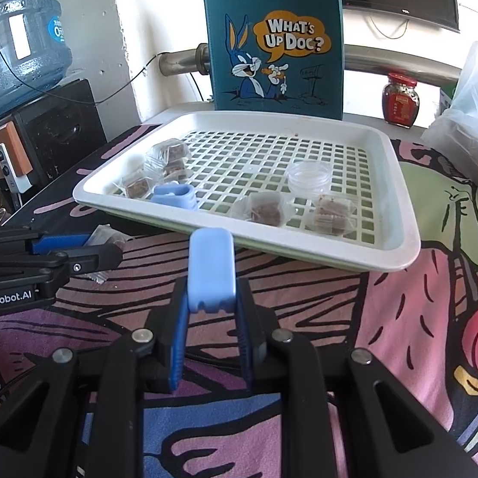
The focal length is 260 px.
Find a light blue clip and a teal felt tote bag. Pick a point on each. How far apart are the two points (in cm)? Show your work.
Light blue clip: at (211, 278), depth ≈ 10.9 cm
Teal felt tote bag: at (276, 47), depth ≈ 40.2 cm
Gap in the image plane ≈ 35.6 cm
Depth gap = 40.2 - 10.9 = 29.3 cm
Distance = sqrt(gap in the image plane^2 + depth gap^2) = sqrt(35.6^2 + 29.3^2) = 46.1 cm
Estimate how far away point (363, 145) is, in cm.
30.3
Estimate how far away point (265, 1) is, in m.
0.352
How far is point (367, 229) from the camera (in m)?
0.189
